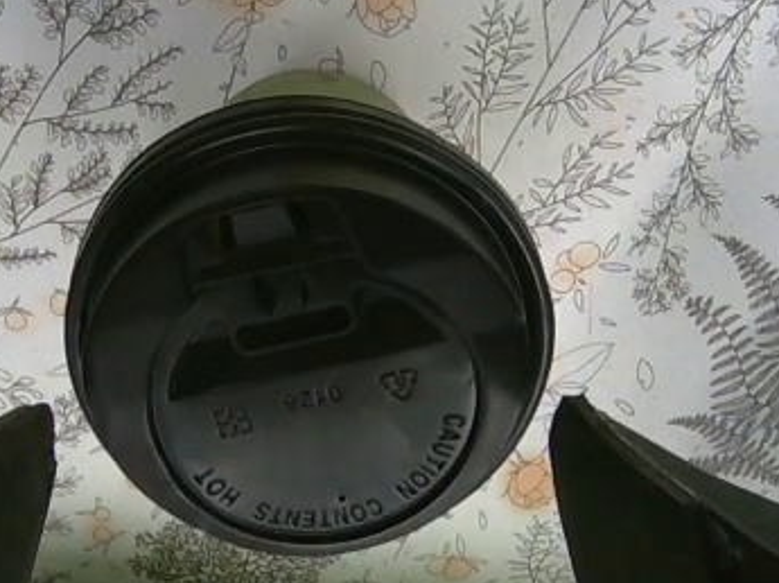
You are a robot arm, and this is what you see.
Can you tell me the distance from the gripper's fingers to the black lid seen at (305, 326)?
Straight-line range from the fingertips to the black lid seen at (305, 326): 1.7 cm.
